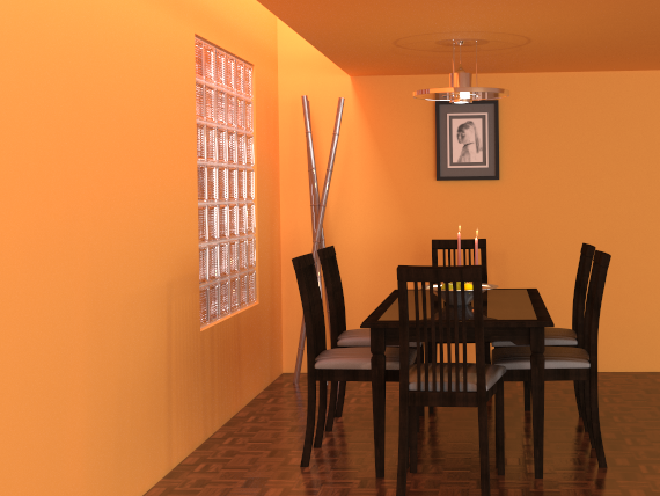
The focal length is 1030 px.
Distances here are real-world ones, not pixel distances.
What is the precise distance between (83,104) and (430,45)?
1.98 metres

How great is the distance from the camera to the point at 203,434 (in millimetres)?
4428

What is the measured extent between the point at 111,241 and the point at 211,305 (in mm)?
1260

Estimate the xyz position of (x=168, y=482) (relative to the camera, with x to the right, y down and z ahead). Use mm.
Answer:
(-581, 850, 3833)

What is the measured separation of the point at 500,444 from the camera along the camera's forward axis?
374 cm

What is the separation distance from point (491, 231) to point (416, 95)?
155cm

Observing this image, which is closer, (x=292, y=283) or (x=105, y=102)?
(x=105, y=102)

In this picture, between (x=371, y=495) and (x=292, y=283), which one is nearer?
(x=371, y=495)

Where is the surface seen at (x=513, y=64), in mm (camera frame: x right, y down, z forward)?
(972, -974, 5361)

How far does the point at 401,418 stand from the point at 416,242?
253 cm

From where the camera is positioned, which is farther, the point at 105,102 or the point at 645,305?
the point at 645,305

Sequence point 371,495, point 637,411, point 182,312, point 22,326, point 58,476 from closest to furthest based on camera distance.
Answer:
1. point 22,326
2. point 58,476
3. point 371,495
4. point 182,312
5. point 637,411

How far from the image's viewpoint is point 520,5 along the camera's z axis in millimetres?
3645

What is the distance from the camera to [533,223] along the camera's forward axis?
5.79m

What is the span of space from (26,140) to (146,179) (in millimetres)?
949

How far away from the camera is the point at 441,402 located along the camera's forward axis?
3.43m

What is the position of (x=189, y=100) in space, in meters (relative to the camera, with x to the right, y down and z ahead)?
(-0.57, -0.60, 4.25)

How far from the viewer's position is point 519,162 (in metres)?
5.79

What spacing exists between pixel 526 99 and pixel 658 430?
85.9 inches

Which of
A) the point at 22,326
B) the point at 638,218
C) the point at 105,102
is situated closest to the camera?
the point at 22,326

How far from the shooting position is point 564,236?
5.77 meters

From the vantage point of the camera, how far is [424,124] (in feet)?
19.2

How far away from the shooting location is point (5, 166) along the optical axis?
8.80 ft
